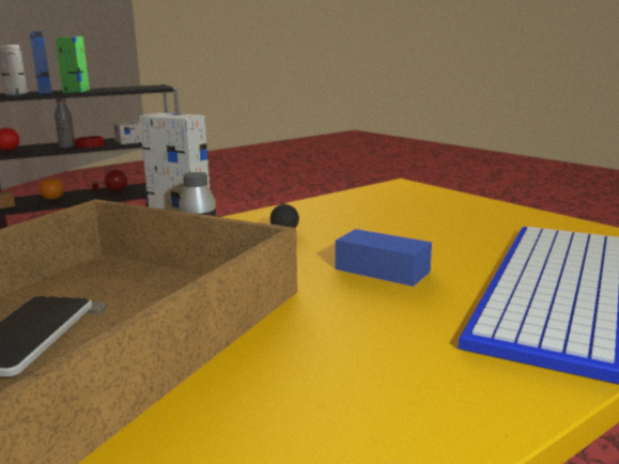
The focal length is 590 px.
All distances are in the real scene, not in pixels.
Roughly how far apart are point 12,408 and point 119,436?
99 millimetres

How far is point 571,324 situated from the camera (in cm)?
55.3

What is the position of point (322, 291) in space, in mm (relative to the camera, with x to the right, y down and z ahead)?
(14, 67, 663)

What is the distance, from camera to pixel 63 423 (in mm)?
377

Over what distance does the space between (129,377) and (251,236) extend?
259mm

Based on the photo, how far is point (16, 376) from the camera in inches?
19.30

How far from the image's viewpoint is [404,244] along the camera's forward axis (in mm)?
696

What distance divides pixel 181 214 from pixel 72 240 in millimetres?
153

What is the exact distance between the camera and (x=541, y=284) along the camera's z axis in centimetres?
63.2

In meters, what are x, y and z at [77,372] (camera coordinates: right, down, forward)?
(-0.153, 0.093, 0.382)

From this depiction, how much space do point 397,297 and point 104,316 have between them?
0.309m

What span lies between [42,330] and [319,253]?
0.358 metres

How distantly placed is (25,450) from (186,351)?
157mm

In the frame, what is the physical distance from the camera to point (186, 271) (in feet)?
2.352

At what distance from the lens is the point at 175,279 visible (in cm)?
69.1

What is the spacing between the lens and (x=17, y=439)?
0.346 meters

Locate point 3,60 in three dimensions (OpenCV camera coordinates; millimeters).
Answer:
(-914, -512, 1729)

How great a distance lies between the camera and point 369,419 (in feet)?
1.442
